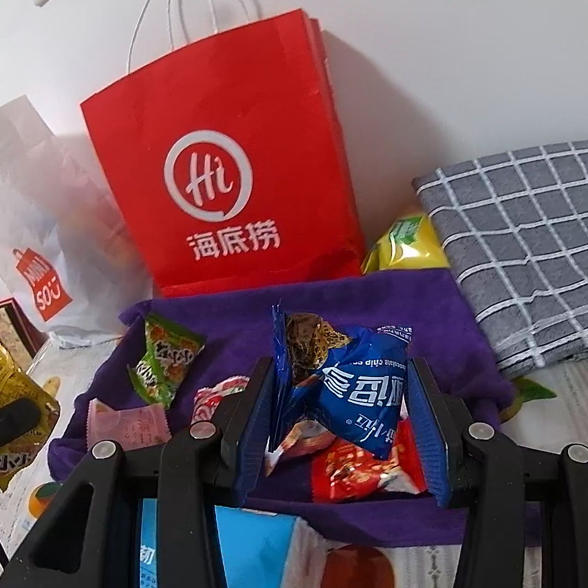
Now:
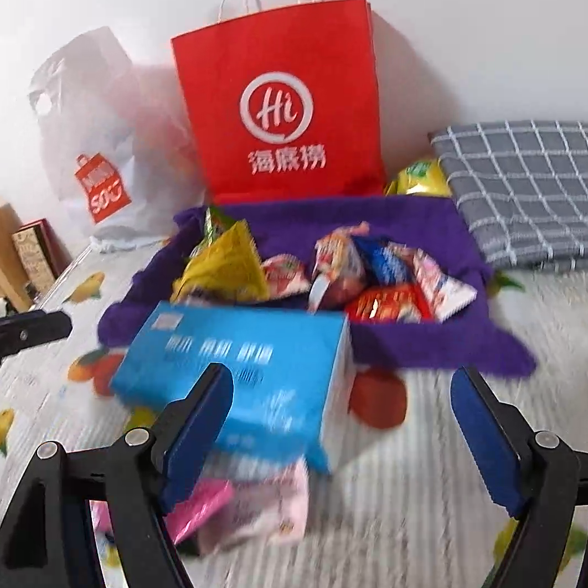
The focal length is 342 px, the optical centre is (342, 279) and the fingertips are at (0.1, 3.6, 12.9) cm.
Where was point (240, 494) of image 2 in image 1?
out of view
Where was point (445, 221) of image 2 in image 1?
[445, 300]
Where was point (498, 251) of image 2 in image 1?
[518, 352]
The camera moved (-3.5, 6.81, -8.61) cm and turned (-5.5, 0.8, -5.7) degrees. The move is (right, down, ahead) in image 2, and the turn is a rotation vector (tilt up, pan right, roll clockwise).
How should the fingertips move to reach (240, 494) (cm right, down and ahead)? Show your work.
Same point in image 1: out of view, so can't triangulate
Estimated depth ≈ 16.7 cm
Right of the camera ≈ -6.0 cm
Down from the camera ≈ 12.8 cm
From the fingertips = (right, down, depth) − fingertips = (-6.0, 12.8, 16.7) − (0.1, 3.6, 12.9) = (-6.1, 9.2, 3.8) cm
Is that point where the fingertips would close? no
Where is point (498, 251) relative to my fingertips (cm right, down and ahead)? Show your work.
Same point in image 1: (518, 352)
Lens distortion: too large to triangulate
Estimated depth ≈ 30.2 cm
Right of the camera ≈ 14.9 cm
Down from the camera ≈ -2.6 cm
From the fingertips = (right, down, depth) − fingertips = (14.9, -2.6, 30.2) − (0.1, 3.6, 12.9) = (14.8, -6.2, 17.3) cm
Is that point where the fingertips would close? no
